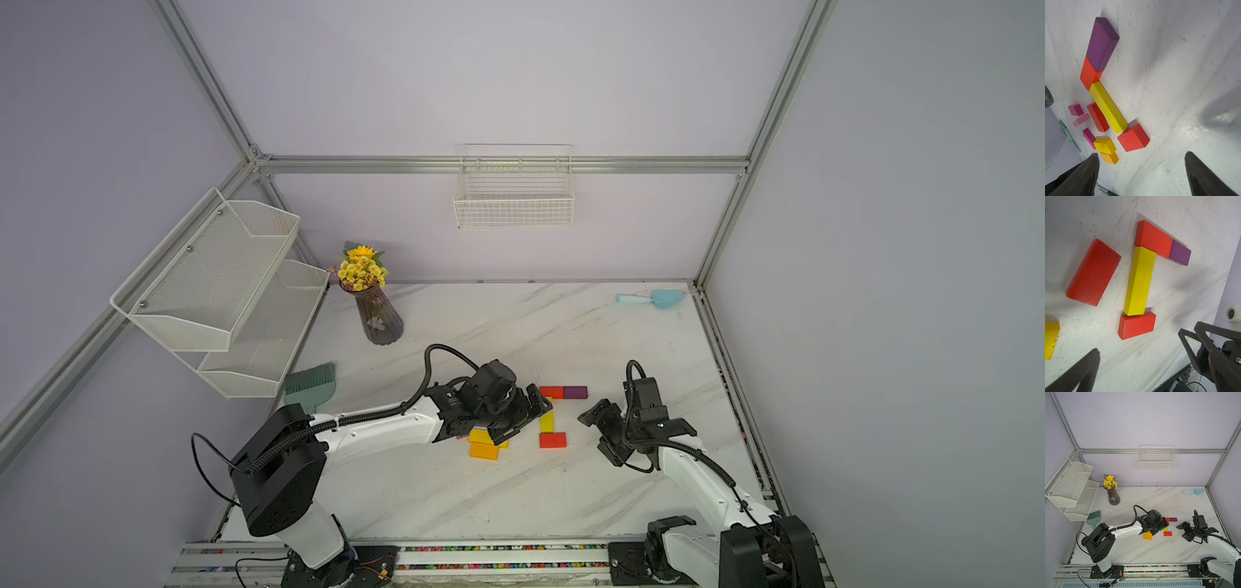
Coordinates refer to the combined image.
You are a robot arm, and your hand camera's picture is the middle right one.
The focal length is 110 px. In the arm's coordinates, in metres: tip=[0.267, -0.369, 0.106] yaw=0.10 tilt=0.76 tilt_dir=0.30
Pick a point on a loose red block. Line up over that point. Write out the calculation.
Loose red block: pixel (1094, 272)
Going straight down, the gripper lands at: (1113, 315)
Error right in the picture ≈ -0.020 m
Error up in the picture ≈ 0.060 m
Picture right, in the arm's axes = (cos(yaw), sin(yaw)) = (cos(0.10), sin(0.10)) = (0.995, 0.100)
Picture up, in the arm's axes = (-sin(yaw), cos(yaw)) = (-0.100, 0.995)
Move = error right · picture right + error up · picture up = -0.020 · (0.995, 0.100) + 0.060 · (-0.100, 0.995) = (-0.026, 0.058) m
New position = tip + move = (0.267, -0.369) + (-0.026, 0.058) = (0.241, -0.311) m
Distance to move = √((-0.026)² + 0.058²) = 0.064 m
Lined up already (within 0.02 m)? 0.064 ≥ 0.02, so no
